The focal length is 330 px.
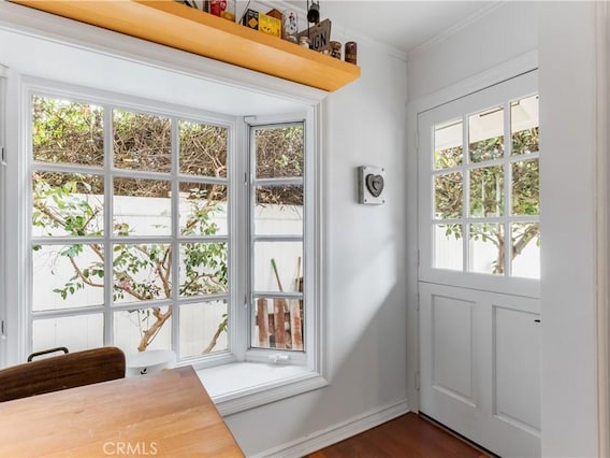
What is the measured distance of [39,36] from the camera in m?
1.21

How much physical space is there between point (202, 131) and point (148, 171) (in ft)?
1.24

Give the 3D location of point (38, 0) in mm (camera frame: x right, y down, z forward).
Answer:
(-889, -763, 1152)

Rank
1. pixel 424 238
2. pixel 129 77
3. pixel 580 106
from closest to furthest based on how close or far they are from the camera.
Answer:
pixel 580 106 < pixel 129 77 < pixel 424 238

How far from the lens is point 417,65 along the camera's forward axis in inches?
84.0

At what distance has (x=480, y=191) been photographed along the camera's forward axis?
1.82 m

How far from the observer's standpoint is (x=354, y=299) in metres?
1.98

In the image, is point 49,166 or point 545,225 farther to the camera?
point 49,166

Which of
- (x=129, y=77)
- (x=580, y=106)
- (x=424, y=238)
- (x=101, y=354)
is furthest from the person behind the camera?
(x=424, y=238)

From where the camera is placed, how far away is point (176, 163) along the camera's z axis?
73.2 inches

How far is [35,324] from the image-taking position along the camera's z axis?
5.06 feet

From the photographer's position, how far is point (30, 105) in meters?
1.52

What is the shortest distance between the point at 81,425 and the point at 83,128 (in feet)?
4.58

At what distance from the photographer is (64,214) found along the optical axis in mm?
1601

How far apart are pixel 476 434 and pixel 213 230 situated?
1871 mm

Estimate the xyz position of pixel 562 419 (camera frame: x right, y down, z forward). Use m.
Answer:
(0.76, 0.56, 0.95)

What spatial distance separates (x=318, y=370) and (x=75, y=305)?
1.26 metres

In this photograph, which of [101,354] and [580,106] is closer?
[580,106]

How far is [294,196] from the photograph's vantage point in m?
2.01

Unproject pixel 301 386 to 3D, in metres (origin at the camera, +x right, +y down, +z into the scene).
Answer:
(-0.02, 0.84, 1.79)

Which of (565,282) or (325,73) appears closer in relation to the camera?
(565,282)

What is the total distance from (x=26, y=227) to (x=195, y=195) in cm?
75

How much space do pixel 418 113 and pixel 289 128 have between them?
84 cm
